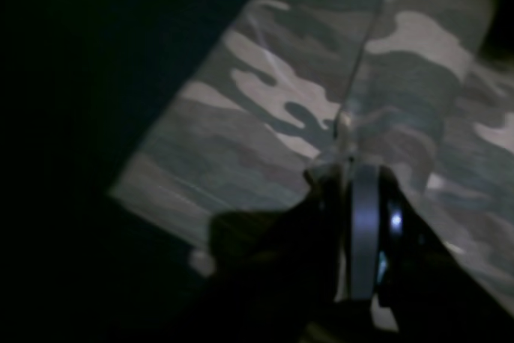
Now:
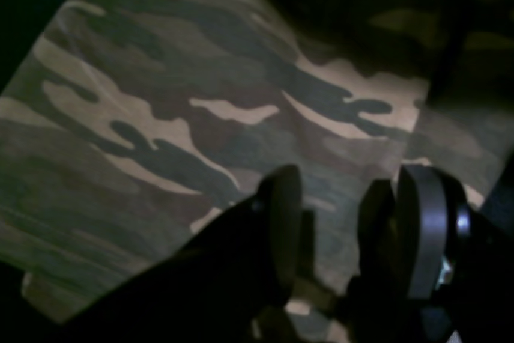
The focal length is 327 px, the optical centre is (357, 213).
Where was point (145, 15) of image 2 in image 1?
[324, 12]
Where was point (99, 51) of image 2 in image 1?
[281, 42]
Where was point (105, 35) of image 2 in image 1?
[288, 28]
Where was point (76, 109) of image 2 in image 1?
[257, 94]
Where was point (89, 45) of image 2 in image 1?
[272, 36]
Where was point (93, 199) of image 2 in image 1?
[268, 177]
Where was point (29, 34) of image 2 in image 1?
[216, 23]
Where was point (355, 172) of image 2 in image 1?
out of view
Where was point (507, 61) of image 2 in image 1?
out of view
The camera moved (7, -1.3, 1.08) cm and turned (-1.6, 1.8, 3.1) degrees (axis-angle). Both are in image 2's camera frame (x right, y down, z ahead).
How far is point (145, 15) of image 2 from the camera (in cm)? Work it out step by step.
In image 1: (324, 12)
Lens distortion: small
With the camera's turn undone = (324, 12) rotated by (1.6, -1.8, -3.1) degrees = (302, 1)
Shift in x = 302 - 145 = 157 px
Pixels from centre = 302 - 357 = -55 px
Depth = (focal length * move right - pixels from centre * move ahead) / shift = (327 * 7 - (-55) * 1.08) / 157 = (2289 - (-59.4)) / 157 = 2348.4 / 157 = 15.0 cm
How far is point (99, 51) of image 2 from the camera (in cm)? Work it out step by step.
In image 1: (281, 42)
Lens distortion: small
With the camera's turn undone = (281, 42) rotated by (1.6, -1.8, -3.1) degrees = (259, 33)
Shift in x = 259 - 99 = 160 px
Pixels from centre = 259 - 357 = -98 px
Depth = (focal length * move right - pixels from centre * move ahead) / shift = (327 * 7 - (-98) * 1.08) / 160 = (2289 - (-105.84)) / 160 = 2394.84 / 160 = 15.0 cm
